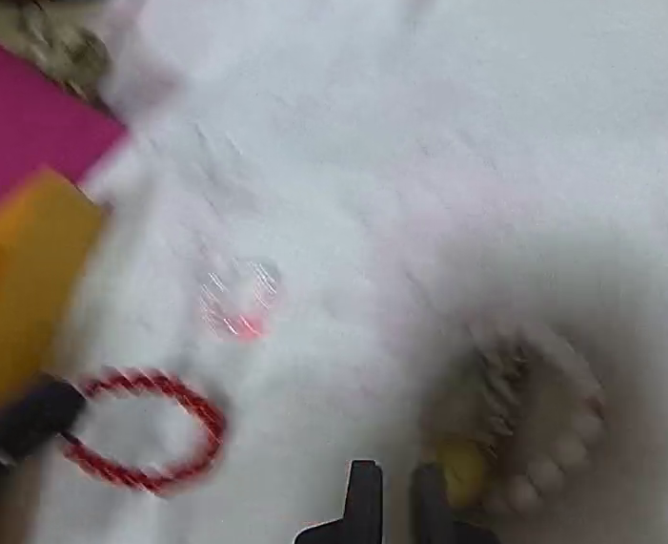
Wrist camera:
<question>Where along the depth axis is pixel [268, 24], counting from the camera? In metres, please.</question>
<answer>0.527 meters</answer>
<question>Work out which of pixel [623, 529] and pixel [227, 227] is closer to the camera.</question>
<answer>pixel [623, 529]</answer>
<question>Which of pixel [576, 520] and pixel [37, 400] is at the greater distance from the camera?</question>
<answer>pixel [37, 400]</answer>
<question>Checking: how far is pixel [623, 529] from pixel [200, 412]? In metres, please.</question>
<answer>0.191 meters</answer>
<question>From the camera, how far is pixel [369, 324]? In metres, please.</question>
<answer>0.243 meters</answer>
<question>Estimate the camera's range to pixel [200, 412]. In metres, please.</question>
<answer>0.264 meters</answer>
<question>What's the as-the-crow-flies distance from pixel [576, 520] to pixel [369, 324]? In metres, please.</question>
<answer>0.119 meters</answer>
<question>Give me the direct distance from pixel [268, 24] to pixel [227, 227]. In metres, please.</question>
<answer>0.280 meters</answer>
